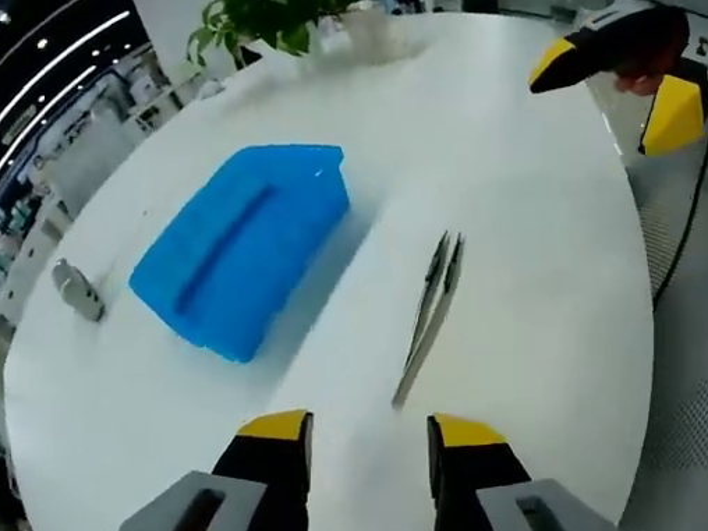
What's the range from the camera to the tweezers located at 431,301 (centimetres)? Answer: 17.7 cm.
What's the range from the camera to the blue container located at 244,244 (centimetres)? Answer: 24.9 cm.
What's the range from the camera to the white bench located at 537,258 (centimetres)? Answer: 17.3 cm.
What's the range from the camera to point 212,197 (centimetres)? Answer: 24.2 cm.
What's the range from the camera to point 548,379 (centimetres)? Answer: 12.8 cm.
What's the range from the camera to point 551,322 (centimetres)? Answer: 14.6 cm.
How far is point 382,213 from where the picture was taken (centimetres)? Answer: 23.2 cm.
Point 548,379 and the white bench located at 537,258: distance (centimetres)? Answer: 8.4 cm.
